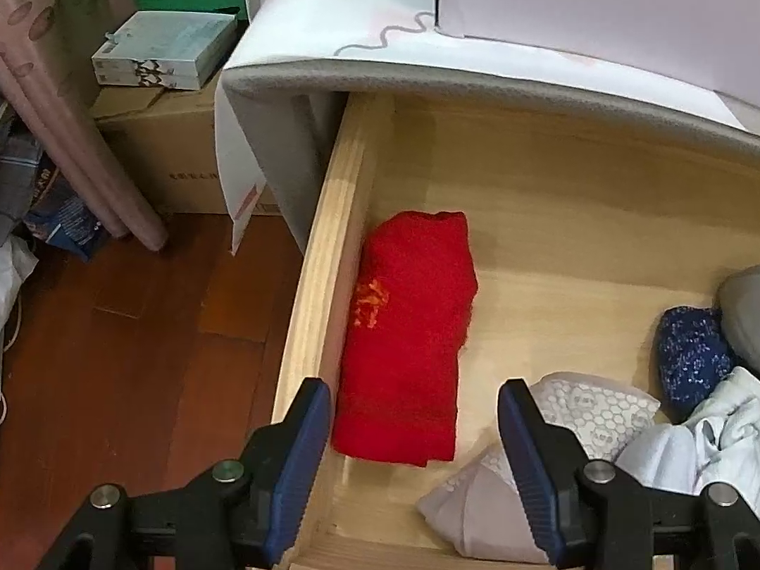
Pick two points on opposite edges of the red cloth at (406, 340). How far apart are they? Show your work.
Real size ≈ 11.8 cm
Edge pixels: (390, 462), (424, 213)
Size in the image = √((424 - 390)² + (462 - 213)²) = 251 px
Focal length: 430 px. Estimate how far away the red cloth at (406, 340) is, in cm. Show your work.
Distance = focal length · real size / size in the image = 430 · 11.8 / 251 = 20.2 cm
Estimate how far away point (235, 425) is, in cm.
50.9
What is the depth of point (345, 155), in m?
0.199
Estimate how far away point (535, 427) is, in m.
0.087
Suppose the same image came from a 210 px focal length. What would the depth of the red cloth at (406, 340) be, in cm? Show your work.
Distance = focal length · real size / size in the image = 210 · 11.8 / 251 = 9.9 cm
